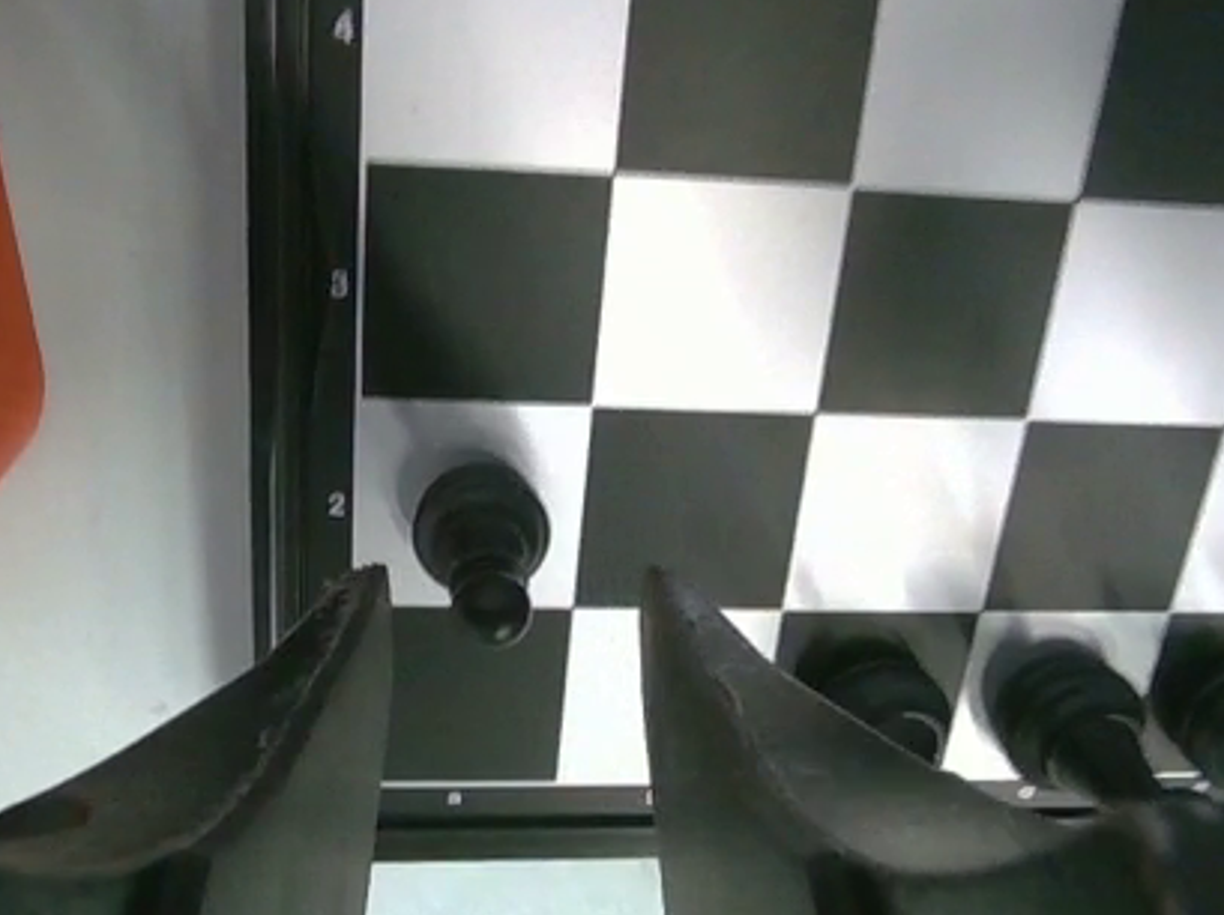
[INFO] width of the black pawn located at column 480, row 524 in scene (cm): 1.9
